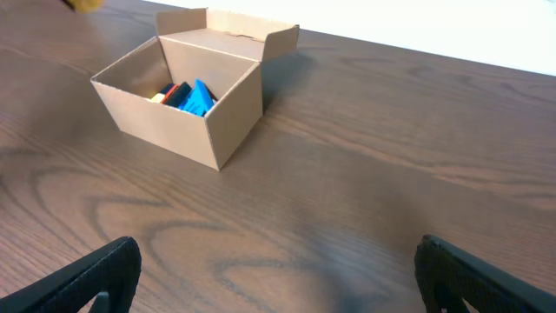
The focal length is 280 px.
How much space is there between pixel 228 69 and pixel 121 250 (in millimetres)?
387

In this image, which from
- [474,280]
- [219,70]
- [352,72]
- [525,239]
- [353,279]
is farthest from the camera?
[352,72]

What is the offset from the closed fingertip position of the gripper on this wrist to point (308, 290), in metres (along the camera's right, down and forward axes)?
(0.035, 0.107, 0.198)

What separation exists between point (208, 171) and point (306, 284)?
19.7 cm

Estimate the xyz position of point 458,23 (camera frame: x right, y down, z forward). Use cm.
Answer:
(36.2, -25.9, 55.2)

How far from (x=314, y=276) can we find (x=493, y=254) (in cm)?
20.6

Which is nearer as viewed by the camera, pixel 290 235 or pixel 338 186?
pixel 290 235

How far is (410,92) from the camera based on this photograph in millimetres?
508

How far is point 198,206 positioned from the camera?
36.0 cm

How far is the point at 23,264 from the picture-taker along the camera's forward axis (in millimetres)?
314

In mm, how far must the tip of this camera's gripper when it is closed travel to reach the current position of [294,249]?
239

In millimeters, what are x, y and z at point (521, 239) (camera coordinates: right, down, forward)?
(286, 98, 324)

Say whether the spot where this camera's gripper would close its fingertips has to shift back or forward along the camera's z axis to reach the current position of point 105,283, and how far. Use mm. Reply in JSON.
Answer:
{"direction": "back", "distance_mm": 17}

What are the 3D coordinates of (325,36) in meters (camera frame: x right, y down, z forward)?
(0.116, -0.276, 0.653)

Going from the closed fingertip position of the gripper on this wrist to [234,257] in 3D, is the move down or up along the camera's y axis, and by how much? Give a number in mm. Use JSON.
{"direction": "down", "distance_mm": 81}

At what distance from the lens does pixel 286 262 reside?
0.312 m

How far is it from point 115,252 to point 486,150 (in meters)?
0.491

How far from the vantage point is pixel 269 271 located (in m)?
0.306

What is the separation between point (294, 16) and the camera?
68.1 centimetres

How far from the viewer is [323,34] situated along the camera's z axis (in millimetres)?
660

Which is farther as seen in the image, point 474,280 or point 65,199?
point 65,199

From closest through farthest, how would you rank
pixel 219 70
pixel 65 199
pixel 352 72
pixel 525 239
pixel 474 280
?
pixel 474 280 < pixel 525 239 < pixel 65 199 < pixel 219 70 < pixel 352 72

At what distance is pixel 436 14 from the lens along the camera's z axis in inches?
21.98

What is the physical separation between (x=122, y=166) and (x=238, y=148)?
16.9 centimetres

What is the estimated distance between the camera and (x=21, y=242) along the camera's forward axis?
1.087 ft

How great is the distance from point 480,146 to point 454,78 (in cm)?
17.9
